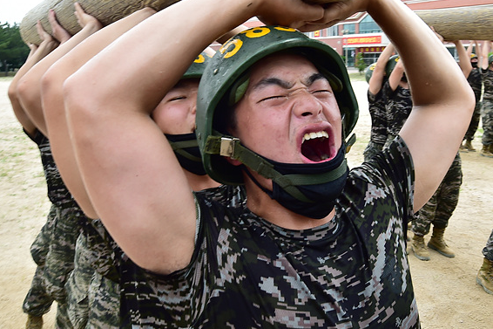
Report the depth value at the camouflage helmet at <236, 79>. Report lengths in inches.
about 37.1 inches
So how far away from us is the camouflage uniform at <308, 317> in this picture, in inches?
about 33.9 inches
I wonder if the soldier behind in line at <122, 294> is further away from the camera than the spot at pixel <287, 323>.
yes
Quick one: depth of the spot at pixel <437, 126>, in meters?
about 1.163 meters
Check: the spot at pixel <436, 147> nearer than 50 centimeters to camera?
no
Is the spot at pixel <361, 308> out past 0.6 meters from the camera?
yes
